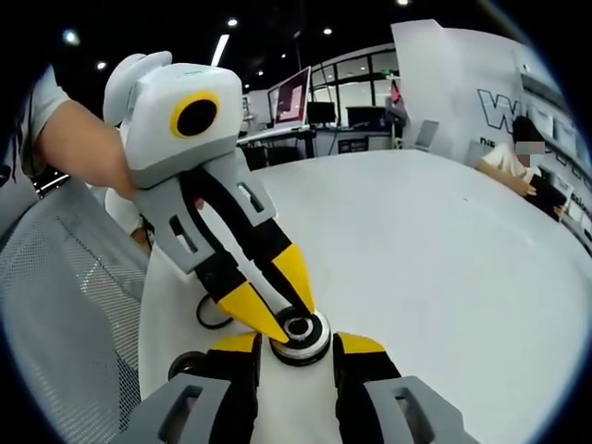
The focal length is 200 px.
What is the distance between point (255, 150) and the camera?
271.5 centimetres

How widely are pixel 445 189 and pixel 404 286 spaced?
14.30 inches

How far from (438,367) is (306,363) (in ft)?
0.325

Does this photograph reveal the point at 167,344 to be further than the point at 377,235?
No

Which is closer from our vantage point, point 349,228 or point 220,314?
point 220,314

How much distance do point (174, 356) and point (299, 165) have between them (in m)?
0.562

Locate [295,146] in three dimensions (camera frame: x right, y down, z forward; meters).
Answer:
(-0.023, -0.969, 1.964)

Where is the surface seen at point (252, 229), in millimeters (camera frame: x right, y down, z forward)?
(-28, -4, 120)

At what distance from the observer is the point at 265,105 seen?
3.804 metres

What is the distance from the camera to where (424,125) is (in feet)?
4.806

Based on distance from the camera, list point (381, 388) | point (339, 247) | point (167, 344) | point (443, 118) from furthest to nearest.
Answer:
point (443, 118) > point (339, 247) > point (167, 344) > point (381, 388)

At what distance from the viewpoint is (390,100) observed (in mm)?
1618

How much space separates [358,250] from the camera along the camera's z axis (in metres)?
0.211

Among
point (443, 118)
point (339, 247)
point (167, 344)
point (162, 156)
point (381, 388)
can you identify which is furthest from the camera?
point (443, 118)

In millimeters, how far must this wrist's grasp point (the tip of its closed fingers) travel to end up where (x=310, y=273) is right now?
68

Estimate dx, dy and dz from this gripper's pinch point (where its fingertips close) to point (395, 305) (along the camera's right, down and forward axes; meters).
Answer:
(0.079, -0.002, 0.019)

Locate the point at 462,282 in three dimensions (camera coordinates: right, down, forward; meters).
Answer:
(0.173, 0.049, 0.148)

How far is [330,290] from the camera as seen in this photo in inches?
6.59

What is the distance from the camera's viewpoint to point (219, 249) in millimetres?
105

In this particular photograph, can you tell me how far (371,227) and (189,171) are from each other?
0.221m

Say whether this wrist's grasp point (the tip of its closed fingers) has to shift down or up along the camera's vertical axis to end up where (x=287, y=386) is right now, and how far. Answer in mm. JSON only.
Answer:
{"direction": "down", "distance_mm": 36}

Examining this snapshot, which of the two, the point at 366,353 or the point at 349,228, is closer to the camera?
the point at 366,353

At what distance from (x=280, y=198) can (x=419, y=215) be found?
241mm

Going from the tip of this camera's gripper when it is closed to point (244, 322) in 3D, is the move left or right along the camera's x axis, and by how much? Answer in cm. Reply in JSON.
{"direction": "left", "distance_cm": 3.4}

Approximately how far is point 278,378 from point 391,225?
0.755 feet

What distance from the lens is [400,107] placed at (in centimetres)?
157.9

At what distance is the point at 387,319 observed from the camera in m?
0.135
